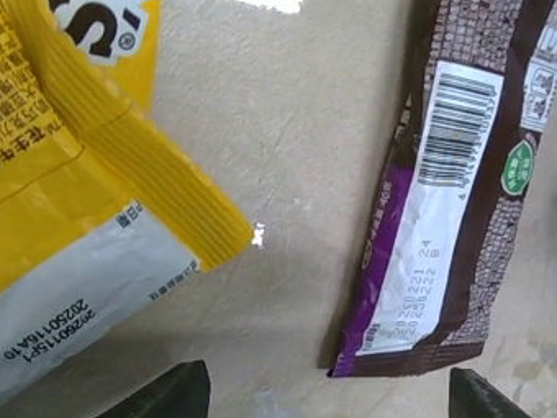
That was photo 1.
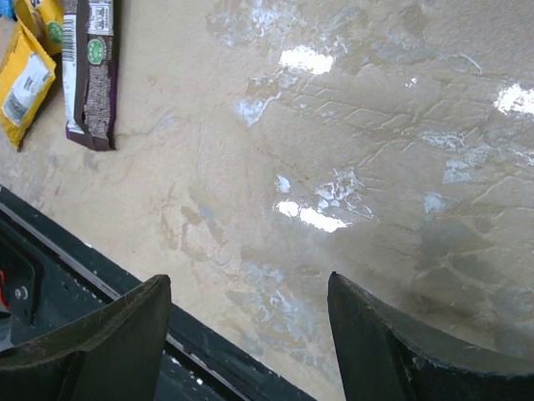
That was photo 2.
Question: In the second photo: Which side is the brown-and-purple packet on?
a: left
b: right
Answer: a

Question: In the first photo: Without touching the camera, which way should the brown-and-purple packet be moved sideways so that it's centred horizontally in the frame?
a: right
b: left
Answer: b

